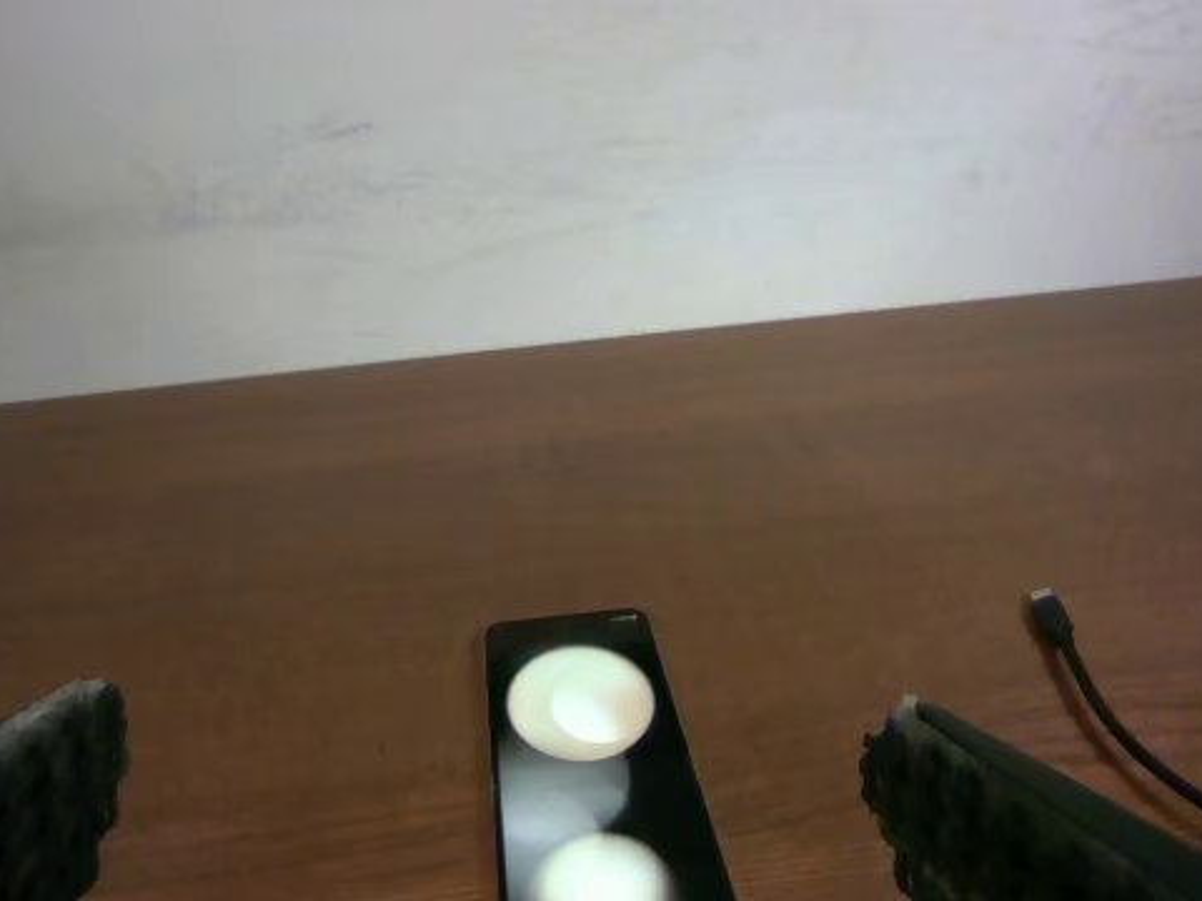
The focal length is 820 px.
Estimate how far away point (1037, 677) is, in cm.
31.3
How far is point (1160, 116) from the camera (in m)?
0.592
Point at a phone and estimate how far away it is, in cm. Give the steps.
Pixel: (604, 827)
Opposite edges: (495, 770), (690, 753)
Size in pixels = √((690 - 495)² + (770 - 753)²) = 196 px
Real size ≈ 7.1 cm
Distance from the camera = focal length · real size / size in pixels = 820 · 7.1 / 196 = 29.7 cm
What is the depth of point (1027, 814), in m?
0.072
